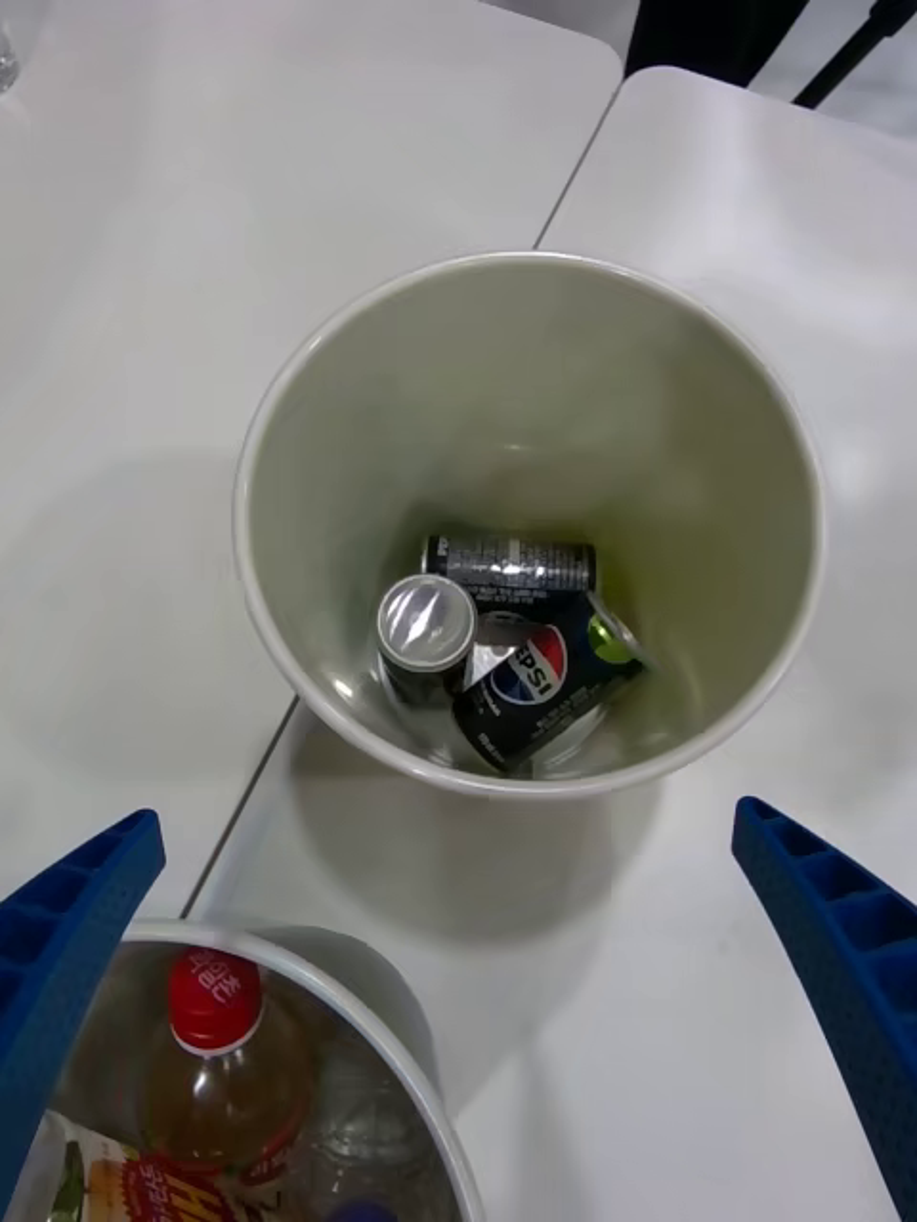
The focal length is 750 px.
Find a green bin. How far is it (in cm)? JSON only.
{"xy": [287, 411], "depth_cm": 28.0}
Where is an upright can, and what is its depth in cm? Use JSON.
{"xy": [425, 621], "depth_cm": 36.3}
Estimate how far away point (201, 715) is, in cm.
46.6
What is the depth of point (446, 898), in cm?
43.6
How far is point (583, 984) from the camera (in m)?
0.42
